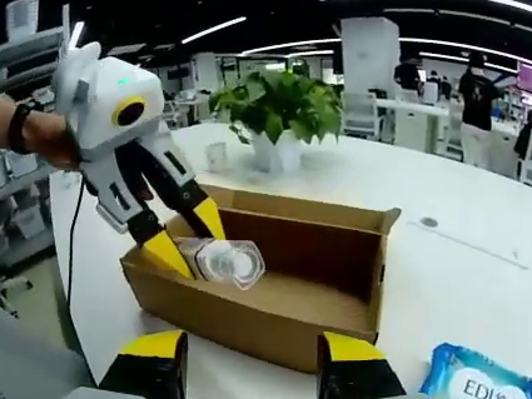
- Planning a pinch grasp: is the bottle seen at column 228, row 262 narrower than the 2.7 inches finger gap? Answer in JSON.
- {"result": true}
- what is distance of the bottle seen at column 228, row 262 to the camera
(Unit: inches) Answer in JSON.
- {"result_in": 6.7}
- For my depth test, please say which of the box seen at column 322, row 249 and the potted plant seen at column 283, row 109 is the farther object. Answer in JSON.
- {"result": "potted plant"}
